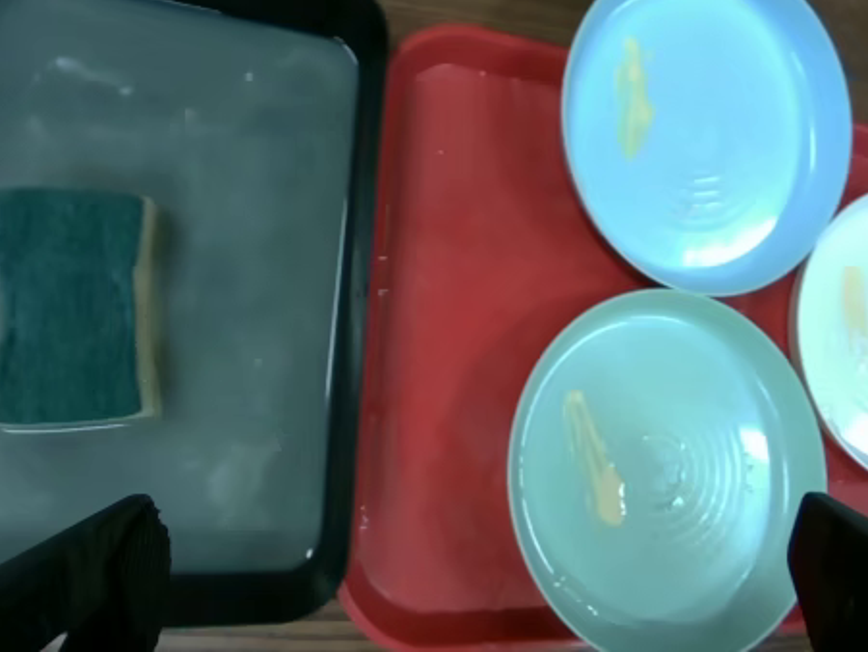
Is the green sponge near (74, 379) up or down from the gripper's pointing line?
Go down.
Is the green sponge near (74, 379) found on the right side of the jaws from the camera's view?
No
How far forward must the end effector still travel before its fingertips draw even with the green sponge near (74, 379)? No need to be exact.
It's 0.13m.
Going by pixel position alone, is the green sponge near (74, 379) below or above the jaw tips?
In the image, the green sponge near (74, 379) is above the jaw tips.
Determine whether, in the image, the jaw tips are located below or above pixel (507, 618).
In the image, the jaw tips are above pixel (507, 618).
